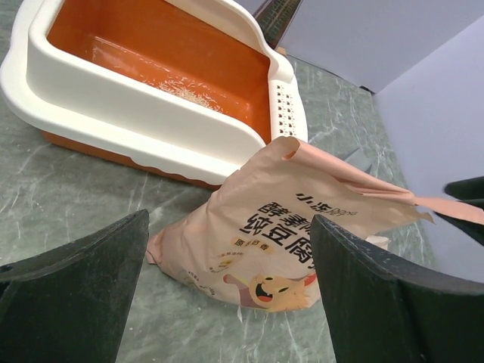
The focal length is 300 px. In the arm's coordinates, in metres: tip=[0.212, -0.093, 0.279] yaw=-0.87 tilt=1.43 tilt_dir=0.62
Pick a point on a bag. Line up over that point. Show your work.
Bag: pixel (240, 249)
Going straight down, the gripper lands at: (117, 295)
Error right in the image ≈ 0.082 m
Error up in the image ≈ 0.033 m
Image right, in the arm's axes = (cos(yaw), sin(yaw)) = (cos(-0.87), sin(-0.87)) = (0.645, -0.764)
Image up, in the arm's axes = (-sin(yaw), cos(yaw)) = (0.764, 0.645)
Move = error right × image right + error up × image up = 0.082 × (0.645, -0.764) + 0.033 × (0.764, 0.645) = (0.078, -0.041) m
Target = tip + move = (0.212, -0.093) + (0.078, -0.041) = (0.290, -0.134) m
Distance to move = √(0.078² + (-0.041)²) = 0.088 m
Lined up before moving (within 0.02 m)? 0.088 ≥ 0.02, so no
